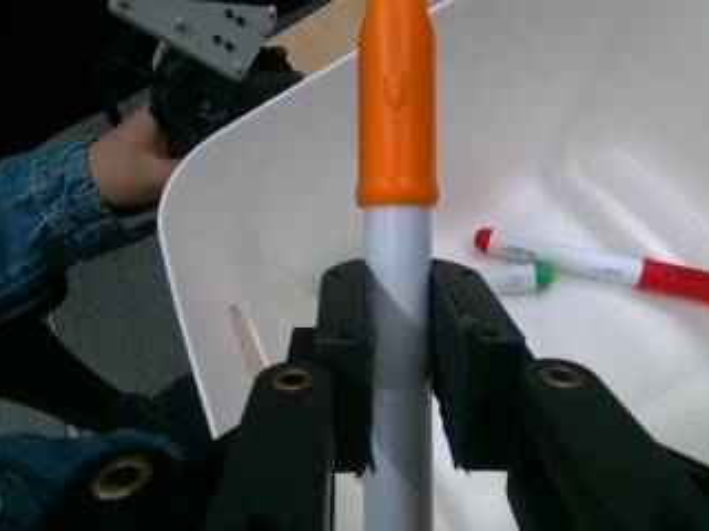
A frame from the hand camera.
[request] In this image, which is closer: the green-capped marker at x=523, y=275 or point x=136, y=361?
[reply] green-capped marker at x=523, y=275
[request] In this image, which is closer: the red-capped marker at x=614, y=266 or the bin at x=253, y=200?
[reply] bin
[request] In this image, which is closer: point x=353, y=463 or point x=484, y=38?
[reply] point x=353, y=463
